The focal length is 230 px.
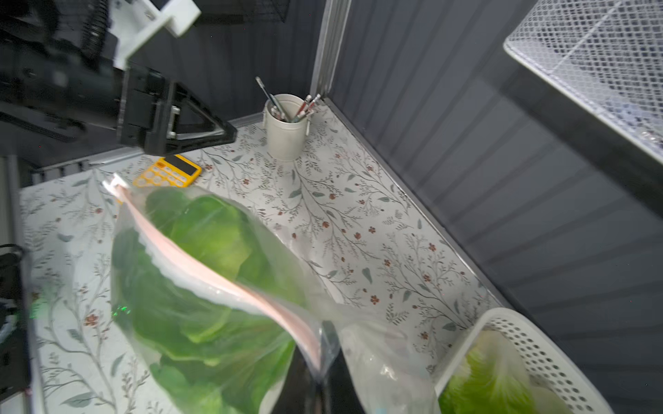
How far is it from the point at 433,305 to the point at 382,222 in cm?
18.7

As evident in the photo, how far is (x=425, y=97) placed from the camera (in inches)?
19.79

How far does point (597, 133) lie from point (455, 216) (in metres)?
0.261

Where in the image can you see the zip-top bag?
(200, 286)

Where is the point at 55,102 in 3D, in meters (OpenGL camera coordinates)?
(-0.199, 0.070, -0.174)

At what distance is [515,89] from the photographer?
1.244 feet

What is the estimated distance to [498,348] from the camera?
1.213 feet

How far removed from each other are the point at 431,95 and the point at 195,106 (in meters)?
0.464

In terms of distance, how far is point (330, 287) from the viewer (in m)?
0.444

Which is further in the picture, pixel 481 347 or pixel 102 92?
pixel 481 347

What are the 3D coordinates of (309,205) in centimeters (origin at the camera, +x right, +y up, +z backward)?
(-2.7, -0.4, -52.7)

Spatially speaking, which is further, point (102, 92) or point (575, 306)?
point (575, 306)

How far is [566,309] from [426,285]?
245 mm

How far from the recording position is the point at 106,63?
194 mm

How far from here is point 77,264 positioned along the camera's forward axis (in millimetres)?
377

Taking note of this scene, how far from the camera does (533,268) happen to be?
452 mm

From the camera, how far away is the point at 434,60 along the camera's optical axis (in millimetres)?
463

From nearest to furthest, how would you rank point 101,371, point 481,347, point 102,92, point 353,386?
1. point 353,386
2. point 102,92
3. point 101,371
4. point 481,347

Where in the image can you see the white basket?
(530, 344)
